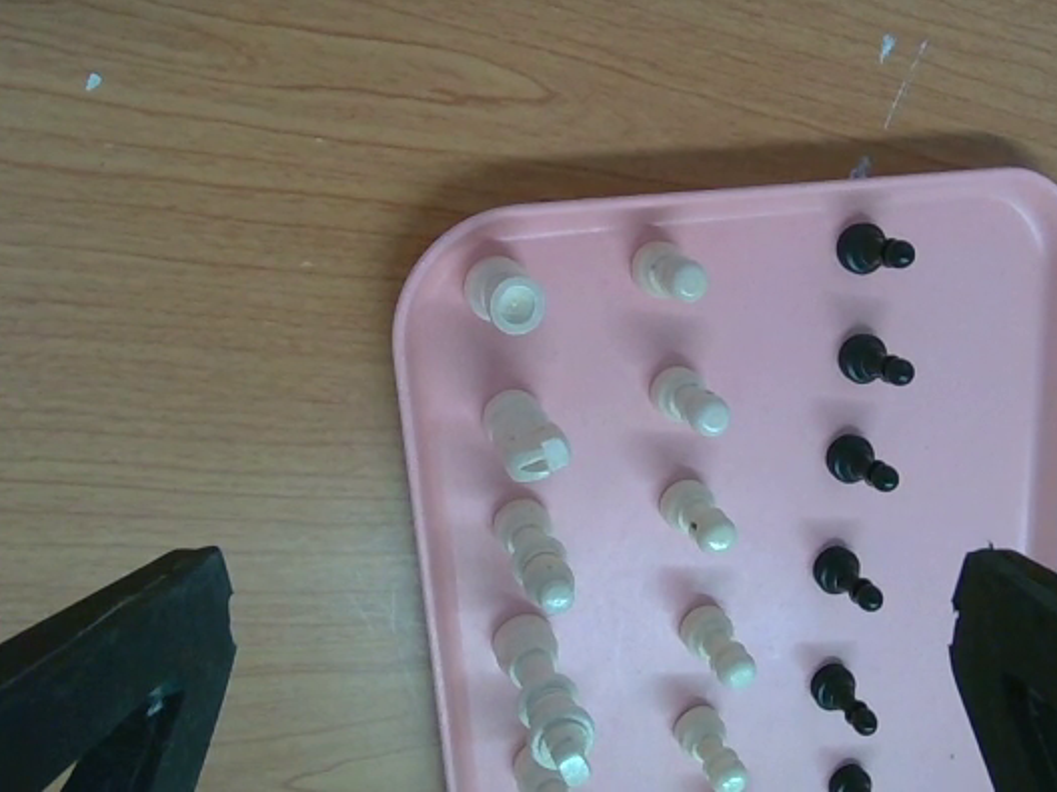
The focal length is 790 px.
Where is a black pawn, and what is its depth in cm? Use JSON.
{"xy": [863, 357], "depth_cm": 24.2}
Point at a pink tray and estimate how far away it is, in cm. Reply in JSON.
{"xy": [983, 311], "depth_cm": 25.8}
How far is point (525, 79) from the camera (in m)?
0.206
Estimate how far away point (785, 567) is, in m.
0.254
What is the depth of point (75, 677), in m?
0.067
